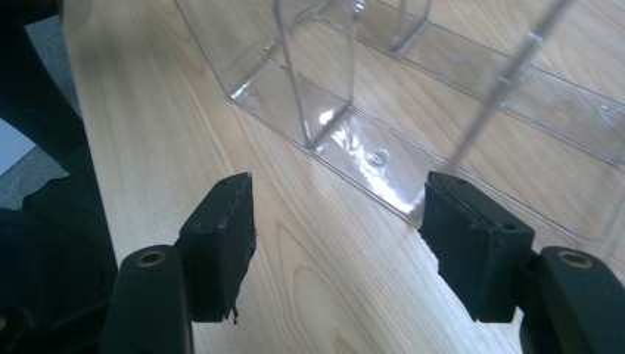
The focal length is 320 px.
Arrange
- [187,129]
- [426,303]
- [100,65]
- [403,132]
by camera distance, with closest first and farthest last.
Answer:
[426,303] → [403,132] → [187,129] → [100,65]

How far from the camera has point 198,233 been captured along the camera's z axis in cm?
6.9

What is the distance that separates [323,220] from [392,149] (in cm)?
6.5

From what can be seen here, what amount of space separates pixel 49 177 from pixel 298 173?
1.112 m

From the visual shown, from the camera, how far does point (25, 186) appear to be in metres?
0.978

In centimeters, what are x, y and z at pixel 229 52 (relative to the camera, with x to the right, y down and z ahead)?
(-6.7, -10.2, 26.0)

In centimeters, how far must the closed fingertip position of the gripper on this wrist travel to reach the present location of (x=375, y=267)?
8.3

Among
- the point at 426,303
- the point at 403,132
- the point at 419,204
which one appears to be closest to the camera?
the point at 426,303

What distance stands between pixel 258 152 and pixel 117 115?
122 millimetres

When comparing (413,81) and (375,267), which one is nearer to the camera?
(375,267)

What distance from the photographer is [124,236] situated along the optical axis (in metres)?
0.205

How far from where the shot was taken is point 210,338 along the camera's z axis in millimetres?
174

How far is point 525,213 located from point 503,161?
0.110 feet

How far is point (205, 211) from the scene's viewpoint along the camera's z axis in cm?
7.8

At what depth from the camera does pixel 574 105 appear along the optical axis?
0.205 m

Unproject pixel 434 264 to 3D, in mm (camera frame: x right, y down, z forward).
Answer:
(68, 48, 176)

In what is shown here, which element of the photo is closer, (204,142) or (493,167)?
(493,167)

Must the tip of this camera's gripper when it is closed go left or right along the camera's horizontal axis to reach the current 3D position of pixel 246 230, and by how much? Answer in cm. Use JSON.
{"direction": "left", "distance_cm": 2.7}

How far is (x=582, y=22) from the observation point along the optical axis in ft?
0.757

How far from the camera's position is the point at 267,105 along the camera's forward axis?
0.233 metres

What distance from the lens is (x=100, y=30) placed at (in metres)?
0.290

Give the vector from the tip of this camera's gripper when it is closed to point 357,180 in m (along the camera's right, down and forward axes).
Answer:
(0.020, -0.006, 0.089)

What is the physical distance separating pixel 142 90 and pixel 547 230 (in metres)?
0.294

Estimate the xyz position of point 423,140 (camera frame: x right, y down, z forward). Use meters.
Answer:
(0.073, -0.024, 0.207)

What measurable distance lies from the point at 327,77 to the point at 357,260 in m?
0.134

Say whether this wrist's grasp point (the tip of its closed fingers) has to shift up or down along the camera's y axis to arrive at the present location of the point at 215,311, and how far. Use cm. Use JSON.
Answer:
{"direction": "down", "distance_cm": 2.2}

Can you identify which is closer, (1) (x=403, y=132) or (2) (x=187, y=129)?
(1) (x=403, y=132)
